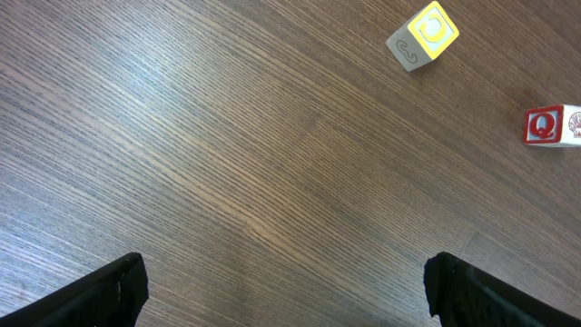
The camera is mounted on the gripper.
Looking through the camera, which side of the letter-A cube at pixel (428, 33) does the red-faced cube at pixel (554, 122) not sit on, right or left? -> left
If the red-faced cube at pixel (554, 122) stays put and the letter-A cube at pixel (428, 33) is nudged so they touch, which way is the letter-A cube at pixel (428, 33) nudged, left or right, as the camera sees it? -> right
